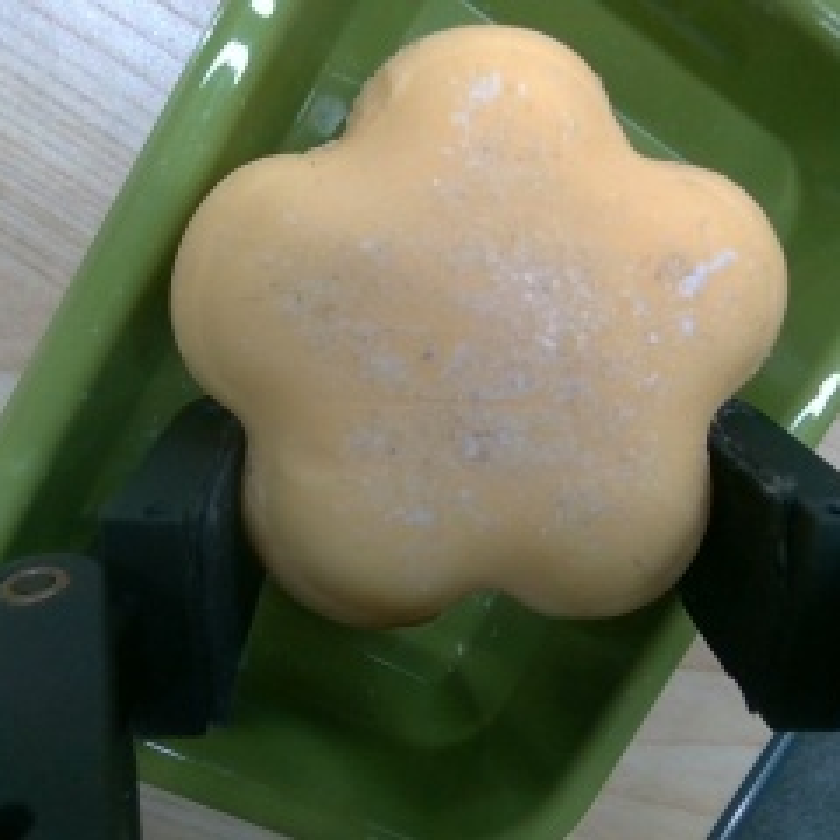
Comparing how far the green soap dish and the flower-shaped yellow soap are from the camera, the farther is the green soap dish.
